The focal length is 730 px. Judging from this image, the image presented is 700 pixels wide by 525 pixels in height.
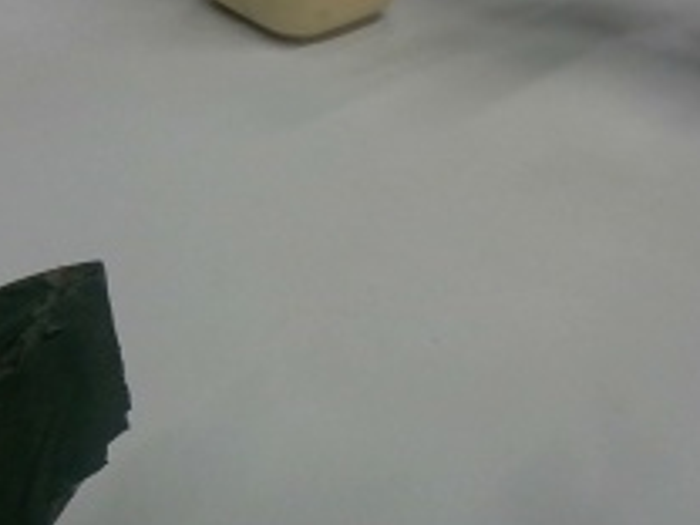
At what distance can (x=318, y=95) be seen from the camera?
0.320 meters

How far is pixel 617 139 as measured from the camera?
0.317 m

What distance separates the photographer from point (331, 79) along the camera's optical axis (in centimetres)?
33.3

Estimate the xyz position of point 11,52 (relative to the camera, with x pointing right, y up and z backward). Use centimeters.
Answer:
(-14.4, 9.0, -32.4)

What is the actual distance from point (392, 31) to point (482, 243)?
165 mm

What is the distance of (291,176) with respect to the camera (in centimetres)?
27.6

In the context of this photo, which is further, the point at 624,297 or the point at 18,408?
the point at 624,297

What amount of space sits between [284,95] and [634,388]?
18.9cm

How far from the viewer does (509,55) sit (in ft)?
1.209

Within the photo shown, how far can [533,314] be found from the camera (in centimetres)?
23.2

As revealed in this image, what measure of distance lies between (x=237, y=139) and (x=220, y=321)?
0.317 feet

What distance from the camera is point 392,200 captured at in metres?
0.269

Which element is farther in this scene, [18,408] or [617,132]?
[617,132]

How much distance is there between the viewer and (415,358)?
215 mm

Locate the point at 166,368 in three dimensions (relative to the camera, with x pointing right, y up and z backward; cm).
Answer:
(-5.0, -2.9, -20.5)

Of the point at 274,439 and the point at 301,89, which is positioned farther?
the point at 301,89

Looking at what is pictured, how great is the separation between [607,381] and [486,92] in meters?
0.171

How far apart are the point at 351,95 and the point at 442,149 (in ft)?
0.172

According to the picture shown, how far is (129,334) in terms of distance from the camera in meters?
0.213

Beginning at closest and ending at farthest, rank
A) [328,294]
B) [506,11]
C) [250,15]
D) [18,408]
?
1. [18,408]
2. [328,294]
3. [250,15]
4. [506,11]

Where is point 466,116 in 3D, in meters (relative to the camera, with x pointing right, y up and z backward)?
(0.052, 0.064, -0.319)

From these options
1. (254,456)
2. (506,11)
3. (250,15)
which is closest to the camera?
(254,456)

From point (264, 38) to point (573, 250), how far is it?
18.7 centimetres
